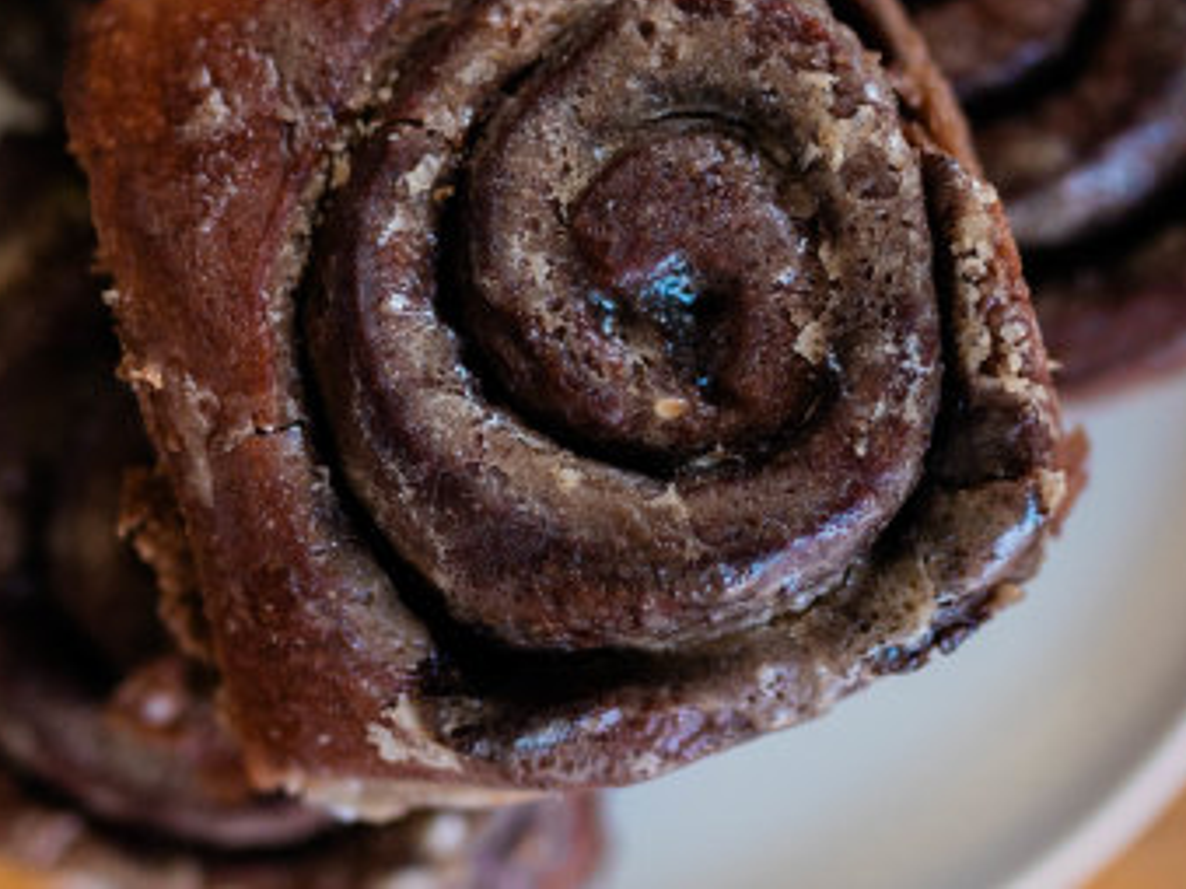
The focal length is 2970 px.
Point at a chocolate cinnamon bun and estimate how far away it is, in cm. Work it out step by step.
Pixel: (558, 341)
Edges: (68, 82), (1019, 586)
Span in the image = sqrt((1019 - 68)^2 + (586 - 82)^2) = 1076 px
Real span ≈ 10.0 cm
Depth = focal length * real span / span in the image = 2970 * 10.0 / 1076 = 27.6 cm
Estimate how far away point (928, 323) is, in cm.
27.2
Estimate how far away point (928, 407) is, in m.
0.27
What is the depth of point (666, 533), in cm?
27.0
